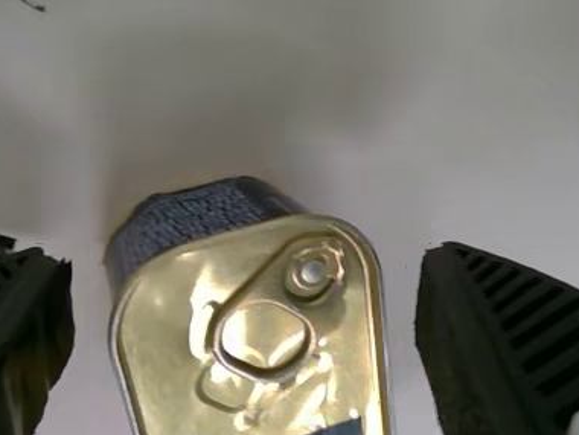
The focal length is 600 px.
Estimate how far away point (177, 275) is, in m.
0.108
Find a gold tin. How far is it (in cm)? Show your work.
Pixel: (246, 333)
Opposite edges: (132, 411), (386, 394)
Apparent size = √((386 - 132)² + (411 - 394)²) = 255 px
Actual size ≈ 5.1 cm
Depth = focal length × actual size / apparent size = 600 × 5.1 / 255 = 12.0 cm
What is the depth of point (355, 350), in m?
0.119
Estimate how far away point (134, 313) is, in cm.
10.7
